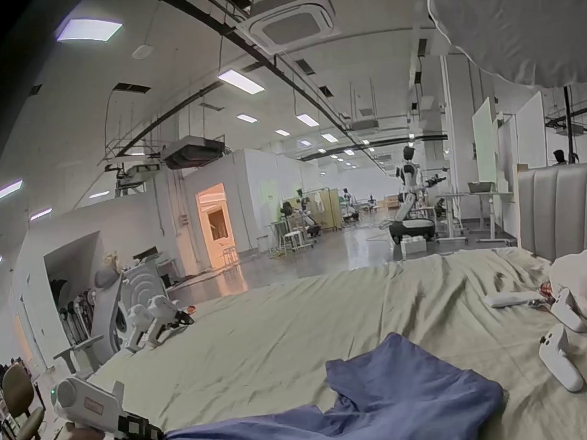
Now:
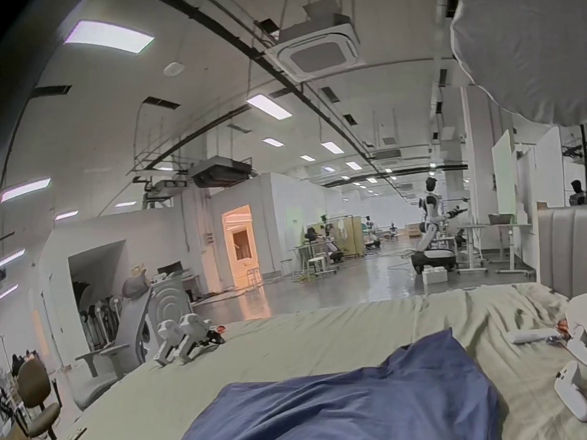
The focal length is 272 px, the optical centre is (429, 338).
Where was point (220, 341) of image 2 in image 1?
[189, 321]
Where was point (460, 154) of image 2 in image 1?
[439, 124]
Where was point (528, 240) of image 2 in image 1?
[509, 209]
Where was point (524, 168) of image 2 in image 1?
[505, 137]
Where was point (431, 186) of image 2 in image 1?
[409, 155]
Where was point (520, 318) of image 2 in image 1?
[500, 281]
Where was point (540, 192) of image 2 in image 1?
[521, 159]
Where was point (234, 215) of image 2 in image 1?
[208, 195]
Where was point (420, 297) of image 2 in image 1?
[395, 264]
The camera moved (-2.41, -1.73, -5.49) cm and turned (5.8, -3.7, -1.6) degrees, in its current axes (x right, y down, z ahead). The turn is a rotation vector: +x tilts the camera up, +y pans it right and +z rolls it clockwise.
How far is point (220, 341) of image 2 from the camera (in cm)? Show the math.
In image 1: (189, 321)
Lens distortion: too large to triangulate
Estimated depth ≈ 94.5 cm
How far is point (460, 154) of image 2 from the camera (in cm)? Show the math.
In image 1: (439, 124)
Lens distortion: too large to triangulate
Estimated depth ≈ 600.4 cm
